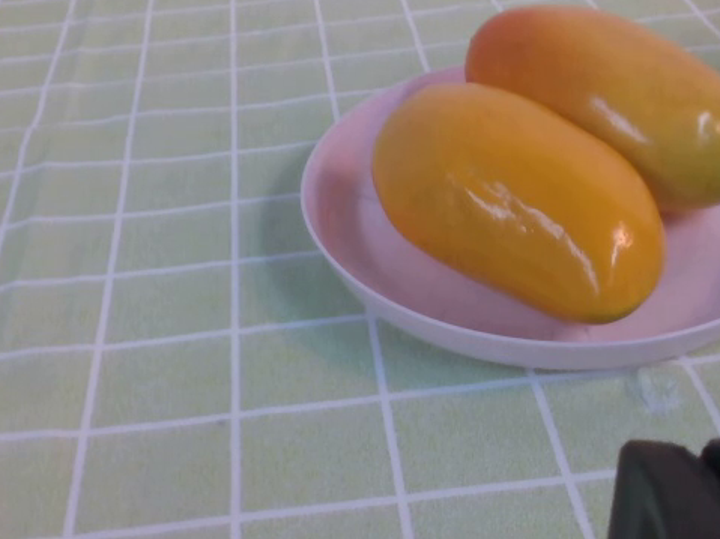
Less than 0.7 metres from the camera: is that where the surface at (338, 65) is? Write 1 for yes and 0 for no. 1
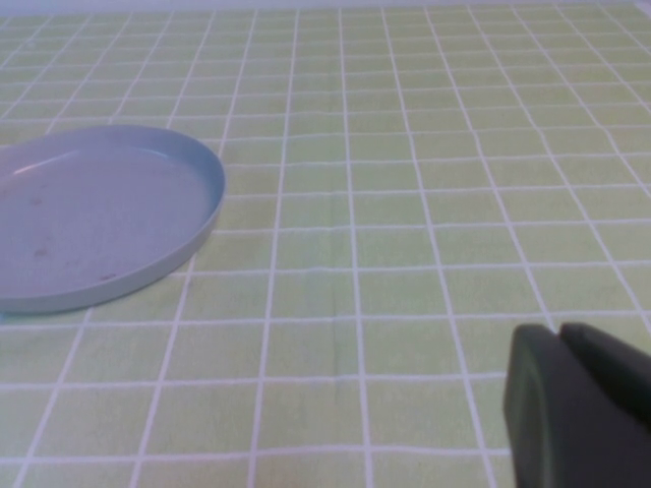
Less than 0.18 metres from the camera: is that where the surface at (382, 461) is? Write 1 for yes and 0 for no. 0
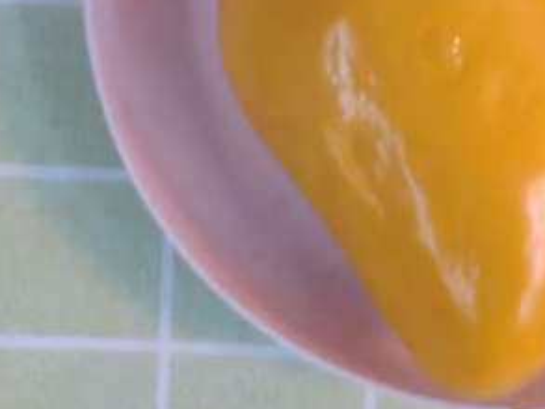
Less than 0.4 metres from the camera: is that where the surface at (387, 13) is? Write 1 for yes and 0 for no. 1
